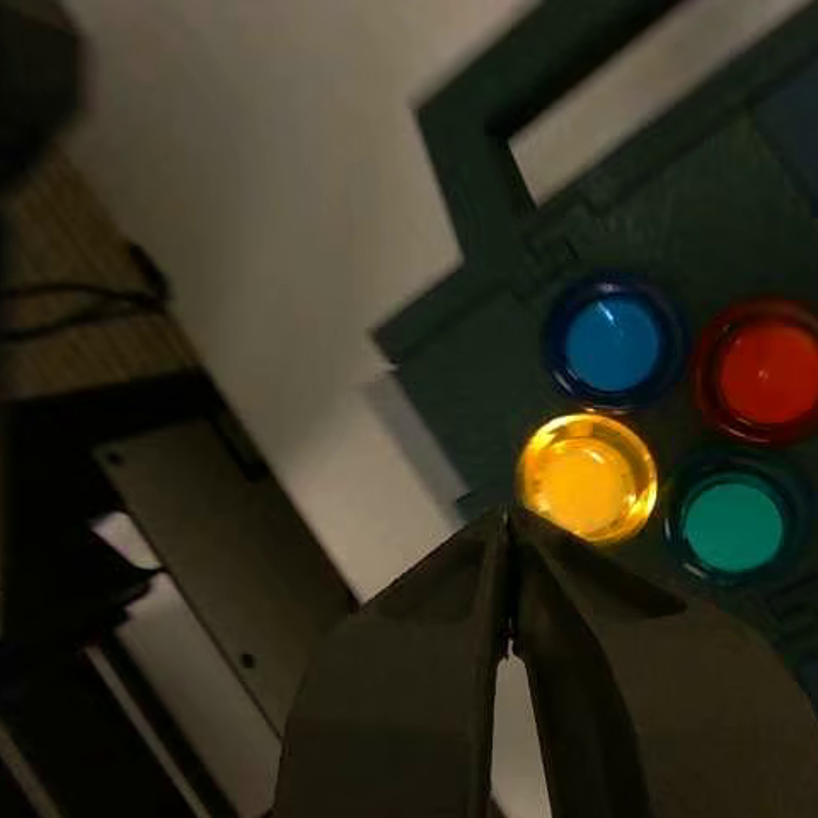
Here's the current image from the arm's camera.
**Please work out how wide the teal button seen at (733, 527) is. Use centimetres.**
approx. 2.1 centimeters

**I'm curious how wide the blue button seen at (612, 336) is. Use centimetres.**
approx. 2.1 centimeters

